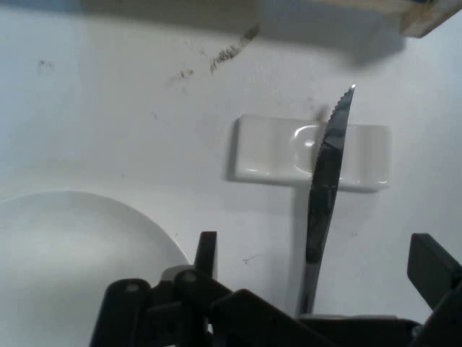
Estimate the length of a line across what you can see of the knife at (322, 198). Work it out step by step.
True size ≈ 1.7 cm
Edges: (309, 196), (334, 201)
Size in pixels = √((334 - 309)² + (201 - 196)²) = 25 px
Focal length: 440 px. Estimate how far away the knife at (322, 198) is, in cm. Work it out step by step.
Distance = focal length × true size / size in pixels = 440 × 1.7 / 25 = 29.9 cm
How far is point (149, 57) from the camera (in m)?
0.305
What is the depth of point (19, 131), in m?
0.298
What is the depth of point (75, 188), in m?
0.296
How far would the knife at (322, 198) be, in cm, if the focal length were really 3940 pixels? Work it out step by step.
Distance = focal length × true size / size in pixels = 3940 × 1.7 / 25 = 267.9 cm
